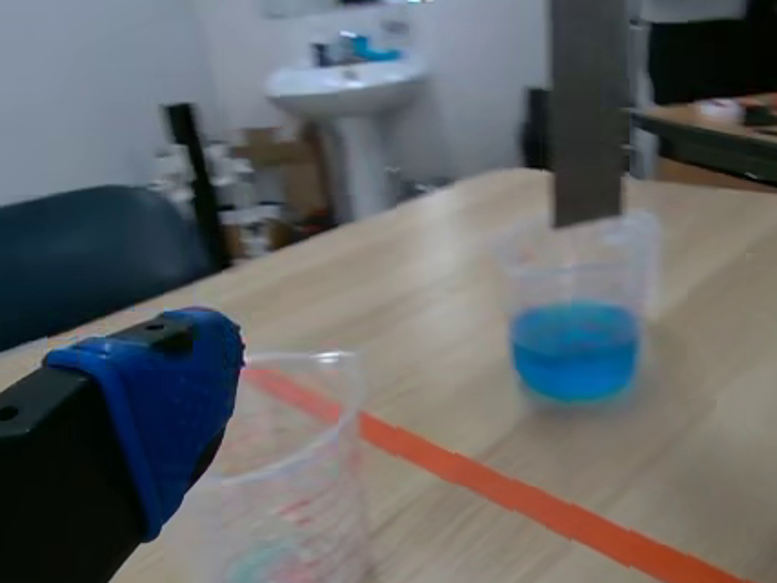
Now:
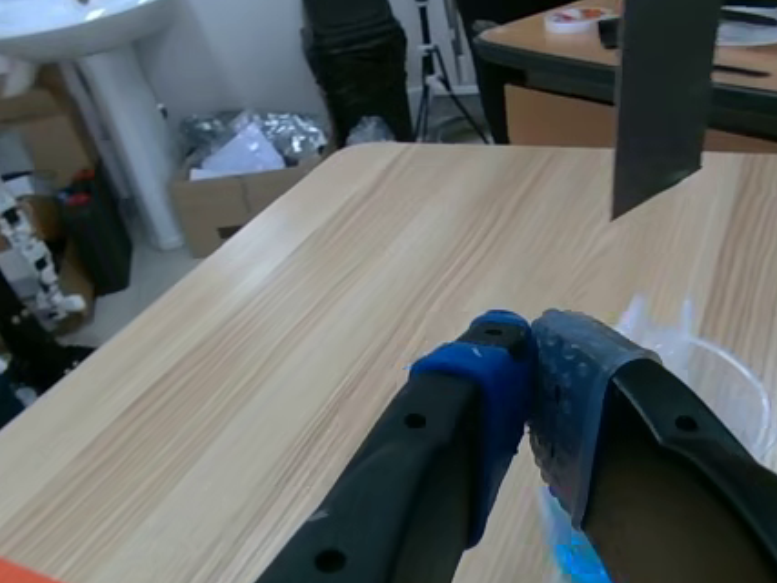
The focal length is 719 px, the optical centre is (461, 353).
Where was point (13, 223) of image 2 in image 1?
[253, 234]
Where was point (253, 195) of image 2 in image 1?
hidden
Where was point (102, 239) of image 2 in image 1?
hidden
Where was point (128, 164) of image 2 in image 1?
[353, 210]
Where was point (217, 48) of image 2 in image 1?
[447, 127]
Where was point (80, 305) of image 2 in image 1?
hidden
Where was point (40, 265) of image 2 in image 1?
hidden
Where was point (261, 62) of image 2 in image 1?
[481, 143]
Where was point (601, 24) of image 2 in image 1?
[749, 110]
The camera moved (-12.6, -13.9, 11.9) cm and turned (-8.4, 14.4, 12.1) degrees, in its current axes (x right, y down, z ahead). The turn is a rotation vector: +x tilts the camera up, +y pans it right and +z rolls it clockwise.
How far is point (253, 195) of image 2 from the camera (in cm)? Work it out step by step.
Match in image 1: hidden, so can't triangulate
Estimated depth ≈ 212.5 cm
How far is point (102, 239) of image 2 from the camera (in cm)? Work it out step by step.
Match in image 1: hidden, so can't triangulate
Estimated depth ≈ 213.1 cm
